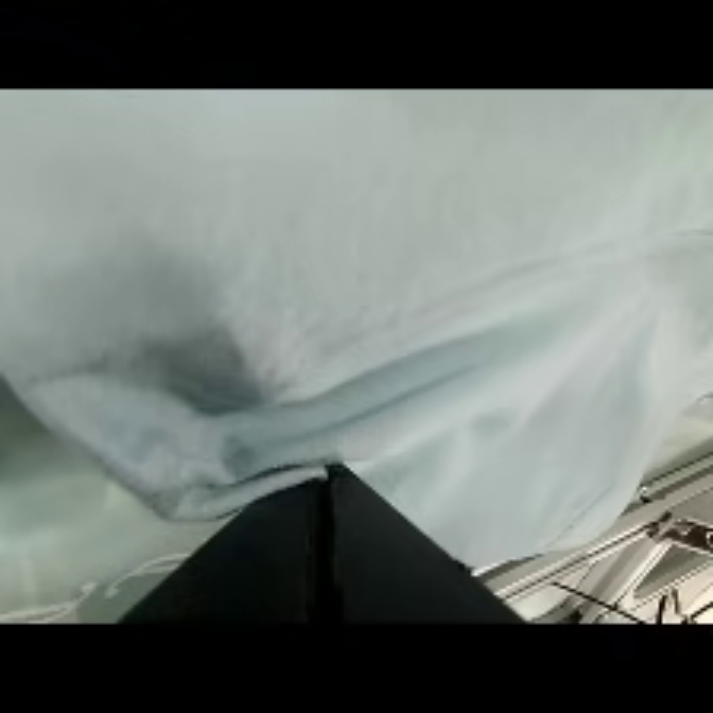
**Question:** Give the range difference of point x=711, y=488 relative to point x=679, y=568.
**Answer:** -10.7 cm

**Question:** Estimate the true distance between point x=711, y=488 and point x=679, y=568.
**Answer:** 12.8 cm

